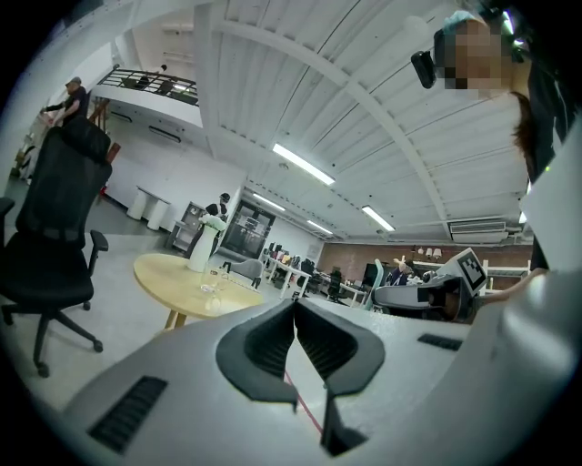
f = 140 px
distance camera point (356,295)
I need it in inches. Somewhere near 153 inches.
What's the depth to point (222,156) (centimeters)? The depth is 350 centimeters.
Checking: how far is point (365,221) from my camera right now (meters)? Roughly 4.23 meters from the viewpoint.
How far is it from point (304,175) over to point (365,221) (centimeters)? My estimate is 260 centimeters.
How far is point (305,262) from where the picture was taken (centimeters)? Around 418 centimeters.
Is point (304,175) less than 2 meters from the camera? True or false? False.
